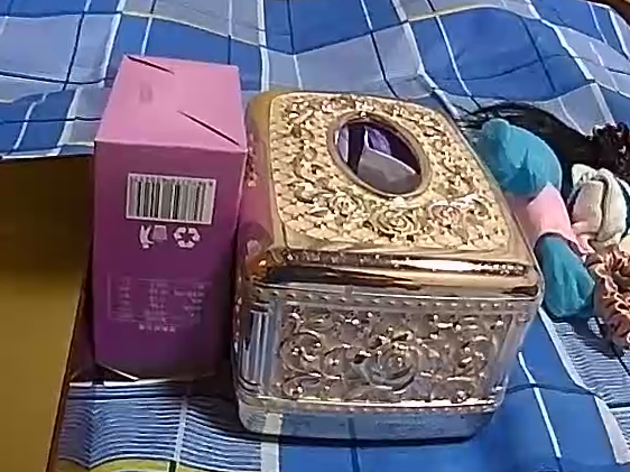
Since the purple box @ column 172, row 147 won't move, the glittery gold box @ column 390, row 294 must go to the left in the image to meet it.
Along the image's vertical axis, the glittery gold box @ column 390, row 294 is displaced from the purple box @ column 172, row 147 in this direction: down.
